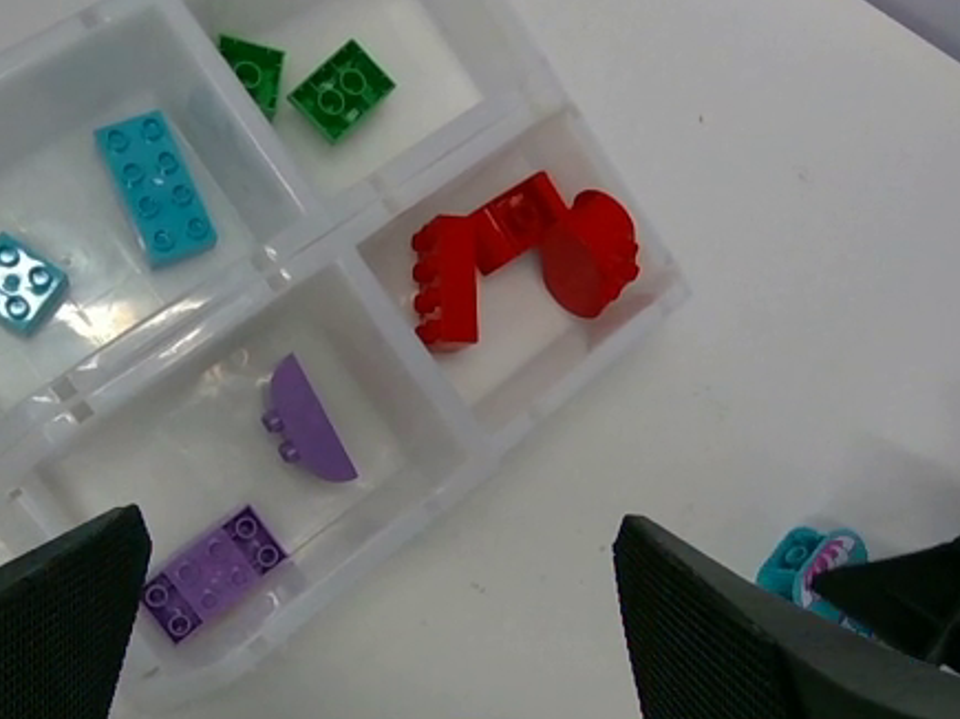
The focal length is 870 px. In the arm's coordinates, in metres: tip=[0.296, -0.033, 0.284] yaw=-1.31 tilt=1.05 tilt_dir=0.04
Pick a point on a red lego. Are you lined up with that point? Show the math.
Red lego: at (446, 272)
Spot straight below the gripper: (205, 532)
Gap right in the image ~ 0.109 m
Gap up in the image ~ 0.127 m
Image right, in the arm's axes = (cos(yaw), sin(yaw)) = (cos(-1.31), sin(-1.31)) = (0.258, -0.966)
Image up, in the arm's axes = (-sin(yaw), cos(yaw)) = (0.966, 0.258)
Move = gap right * image right + gap up * image up = 0.109 * (0.258, -0.966) + 0.127 * (0.966, 0.258) = (0.151, -0.073) m
Target = tip + move = (0.296, -0.033) + (0.151, -0.073) = (0.447, -0.106) m
Length of the move = sqrt(0.151**2 + (-0.073)**2) = 0.168 m
Lined up (within 0.02 m)? 0.168 >= 0.02, so no
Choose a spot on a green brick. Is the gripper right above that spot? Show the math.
Green brick: at (338, 95)
Spot straight below the gripper: (205, 532)
Gap right in the image ~ 0.054 m
Gap up in the image ~ 0.211 m
Image right, in the arm's axes = (cos(yaw), sin(yaw)) = (cos(-1.31), sin(-1.31)) = (0.258, -0.966)
Image up, in the arm's axes = (-sin(yaw), cos(yaw)) = (0.966, 0.258)
Move = gap right * image right + gap up * image up = 0.054 * (0.258, -0.966) + 0.211 * (0.966, 0.258) = (0.218, 0.002) m
Target = tip + move = (0.296, -0.033) + (0.218, 0.002) = (0.514, -0.031) m
Length of the move = sqrt(0.218**2 + 0.002**2) = 0.218 m
Lined up (within 0.02 m)? 0.218 >= 0.02, so no
